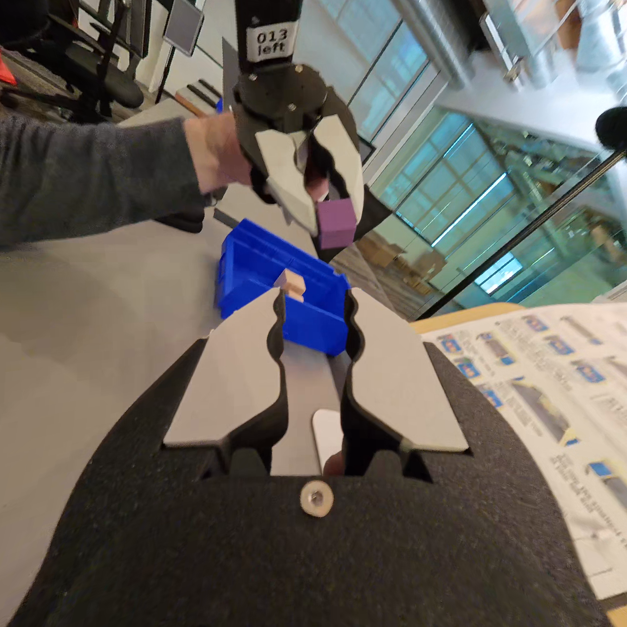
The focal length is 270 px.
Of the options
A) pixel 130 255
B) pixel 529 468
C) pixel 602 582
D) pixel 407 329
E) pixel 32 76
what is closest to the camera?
pixel 529 468

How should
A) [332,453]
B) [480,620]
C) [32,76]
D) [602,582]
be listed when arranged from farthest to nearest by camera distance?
1. [32,76]
2. [332,453]
3. [602,582]
4. [480,620]

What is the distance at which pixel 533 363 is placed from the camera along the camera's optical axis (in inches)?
13.79

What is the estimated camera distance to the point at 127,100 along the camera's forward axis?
172.4cm

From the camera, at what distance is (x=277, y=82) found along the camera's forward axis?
0.221 m

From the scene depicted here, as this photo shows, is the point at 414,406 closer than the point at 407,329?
Yes

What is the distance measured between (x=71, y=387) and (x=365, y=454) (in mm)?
314

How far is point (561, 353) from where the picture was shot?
1.166 ft

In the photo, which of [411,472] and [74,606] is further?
[411,472]

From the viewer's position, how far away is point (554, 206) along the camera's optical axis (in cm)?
146.3

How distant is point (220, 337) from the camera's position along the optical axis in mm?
93

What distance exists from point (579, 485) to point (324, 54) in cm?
549.1

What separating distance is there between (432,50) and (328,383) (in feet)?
17.333

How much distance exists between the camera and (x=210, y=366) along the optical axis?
81mm

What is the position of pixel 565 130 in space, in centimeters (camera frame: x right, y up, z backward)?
(249.1, 179.6, -264.6)

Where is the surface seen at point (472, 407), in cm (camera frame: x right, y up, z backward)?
(4.2, -2.5, -7.0)

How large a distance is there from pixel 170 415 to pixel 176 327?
1.167ft

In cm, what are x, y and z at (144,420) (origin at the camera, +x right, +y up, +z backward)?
(-4.2, -2.7, -6.6)

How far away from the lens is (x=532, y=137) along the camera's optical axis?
3663 millimetres

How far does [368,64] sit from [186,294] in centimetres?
546.3

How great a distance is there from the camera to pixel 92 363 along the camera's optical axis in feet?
0.940

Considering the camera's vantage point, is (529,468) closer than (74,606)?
No

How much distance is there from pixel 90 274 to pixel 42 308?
7.9cm
